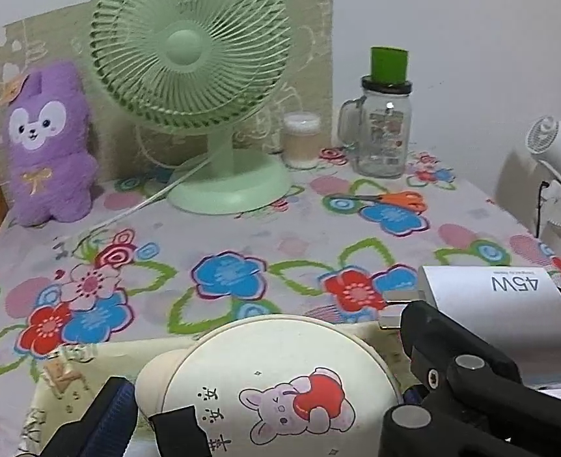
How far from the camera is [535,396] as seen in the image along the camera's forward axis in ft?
0.208

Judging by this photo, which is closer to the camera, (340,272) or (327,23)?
(340,272)

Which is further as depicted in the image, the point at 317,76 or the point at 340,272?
the point at 317,76

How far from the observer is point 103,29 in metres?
0.331

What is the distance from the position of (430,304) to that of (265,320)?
0.185 feet

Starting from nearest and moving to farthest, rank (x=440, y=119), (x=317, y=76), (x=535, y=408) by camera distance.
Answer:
(x=535, y=408) → (x=317, y=76) → (x=440, y=119)

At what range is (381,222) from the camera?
1.529ft

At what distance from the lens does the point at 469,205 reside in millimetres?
509

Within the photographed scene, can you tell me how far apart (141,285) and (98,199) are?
0.228 m

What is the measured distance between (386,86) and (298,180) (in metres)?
0.181

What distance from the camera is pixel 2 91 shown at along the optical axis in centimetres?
46.6

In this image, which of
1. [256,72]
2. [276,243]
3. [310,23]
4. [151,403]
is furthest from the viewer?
[310,23]

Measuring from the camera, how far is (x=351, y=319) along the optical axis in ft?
1.096

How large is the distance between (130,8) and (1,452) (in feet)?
1.299

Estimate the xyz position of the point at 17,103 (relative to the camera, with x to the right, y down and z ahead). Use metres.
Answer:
(-0.353, -0.181, 0.442)

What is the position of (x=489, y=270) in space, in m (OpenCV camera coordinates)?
(0.078, 0.014, 0.135)

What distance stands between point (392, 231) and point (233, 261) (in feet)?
0.603

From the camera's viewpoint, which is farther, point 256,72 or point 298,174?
point 298,174

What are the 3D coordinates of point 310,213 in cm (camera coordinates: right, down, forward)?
(3.7, -1.8, 48.3)

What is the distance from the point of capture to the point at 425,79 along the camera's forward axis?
2.167 feet

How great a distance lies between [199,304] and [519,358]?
0.946 ft

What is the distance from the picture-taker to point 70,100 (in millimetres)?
460

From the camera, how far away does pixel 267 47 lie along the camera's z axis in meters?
0.363
